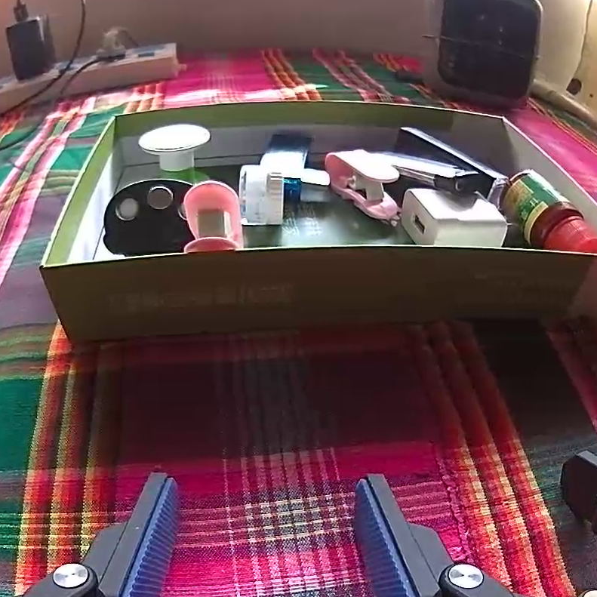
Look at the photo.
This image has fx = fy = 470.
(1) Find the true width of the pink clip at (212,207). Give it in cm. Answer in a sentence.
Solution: From the image, the width of the pink clip at (212,207) is estimated at 1.8 cm.
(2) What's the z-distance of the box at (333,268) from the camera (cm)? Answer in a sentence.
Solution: The estimated depth of the box at (333,268) from the camera is 14.6 cm.
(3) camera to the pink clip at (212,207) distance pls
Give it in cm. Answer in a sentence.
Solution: The depth of the pink clip at (212,207) is 14.4 cm.
